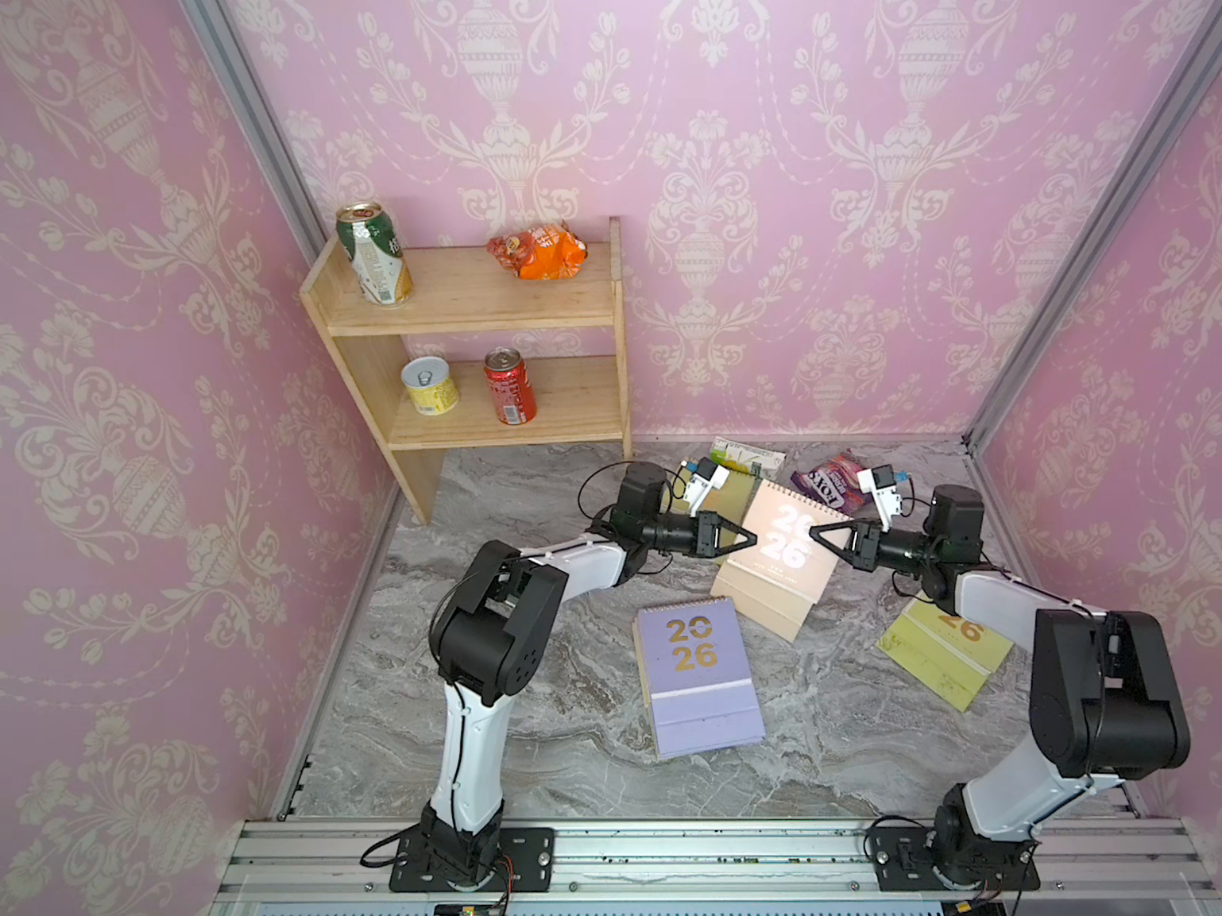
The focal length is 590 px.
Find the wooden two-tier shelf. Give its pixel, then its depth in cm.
(454, 291), 82.1 cm
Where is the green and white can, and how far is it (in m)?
(367, 234), 0.711 m
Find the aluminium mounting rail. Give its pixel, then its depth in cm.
(684, 887), 74.1 cm
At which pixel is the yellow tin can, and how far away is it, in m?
(429, 381), 0.938 m
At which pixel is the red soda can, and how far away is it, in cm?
(512, 384), 88.3 cm
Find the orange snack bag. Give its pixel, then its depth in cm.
(555, 252), 77.9 cm
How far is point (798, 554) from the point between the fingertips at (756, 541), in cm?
6.4
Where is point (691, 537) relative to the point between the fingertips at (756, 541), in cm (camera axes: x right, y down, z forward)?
-9.9, -0.9, -4.0
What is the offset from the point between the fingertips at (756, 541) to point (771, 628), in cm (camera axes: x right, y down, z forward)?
2.8, 13.9, 3.6
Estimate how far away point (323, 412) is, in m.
0.968
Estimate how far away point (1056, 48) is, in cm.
73.6
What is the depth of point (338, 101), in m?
0.791
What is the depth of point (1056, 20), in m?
0.715
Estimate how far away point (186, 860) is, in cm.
69.3
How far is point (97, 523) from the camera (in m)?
0.587
